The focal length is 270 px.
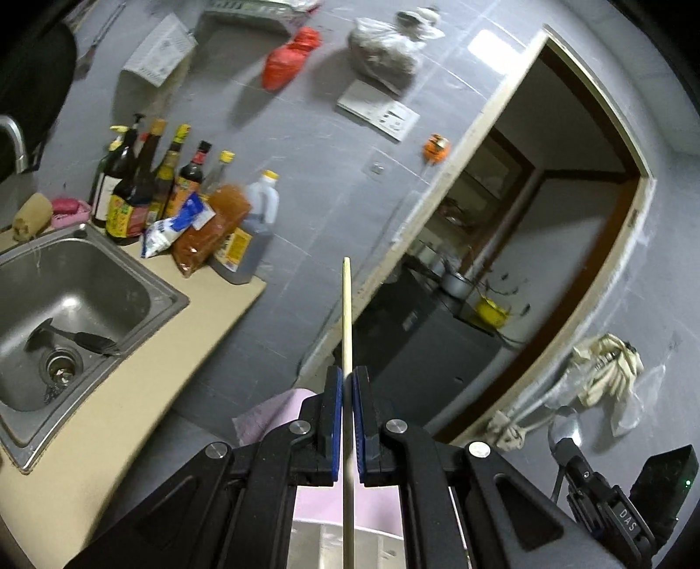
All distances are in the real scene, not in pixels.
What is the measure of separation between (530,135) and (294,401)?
2.28m

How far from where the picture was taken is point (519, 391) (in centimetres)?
81.6

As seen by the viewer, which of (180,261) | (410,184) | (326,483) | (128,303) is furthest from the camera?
(410,184)

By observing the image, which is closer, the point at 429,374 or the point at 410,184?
the point at 410,184

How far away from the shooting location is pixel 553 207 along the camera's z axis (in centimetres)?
124.6

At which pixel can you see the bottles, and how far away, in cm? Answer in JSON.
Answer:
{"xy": [145, 192], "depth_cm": 39.6}

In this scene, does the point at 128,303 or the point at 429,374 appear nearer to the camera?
the point at 128,303

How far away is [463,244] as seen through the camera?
1893mm

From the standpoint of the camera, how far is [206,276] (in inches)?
20.69

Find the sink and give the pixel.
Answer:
(65, 301)

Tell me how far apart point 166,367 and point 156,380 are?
2.8 centimetres

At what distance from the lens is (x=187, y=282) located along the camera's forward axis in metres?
0.47

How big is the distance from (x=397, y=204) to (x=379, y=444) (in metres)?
0.59

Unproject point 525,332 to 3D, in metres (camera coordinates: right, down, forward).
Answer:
(0.890, 0.136, 1.118)

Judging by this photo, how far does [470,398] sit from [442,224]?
126.1 centimetres

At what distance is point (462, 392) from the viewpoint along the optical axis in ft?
4.28

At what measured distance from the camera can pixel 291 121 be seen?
504mm

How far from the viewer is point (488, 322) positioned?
124.7 cm

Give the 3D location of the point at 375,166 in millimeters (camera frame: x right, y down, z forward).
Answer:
(67, -310, 547)
